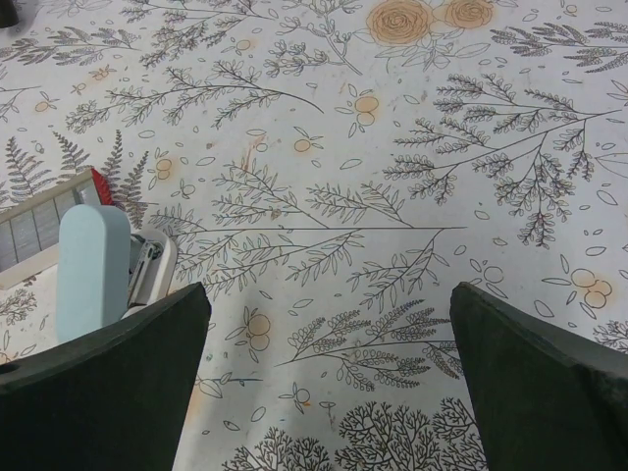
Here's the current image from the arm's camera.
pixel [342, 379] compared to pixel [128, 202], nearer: Pixel [342, 379].
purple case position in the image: Not in this picture.
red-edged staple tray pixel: [33, 228]
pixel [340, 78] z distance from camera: 9.6 inches.
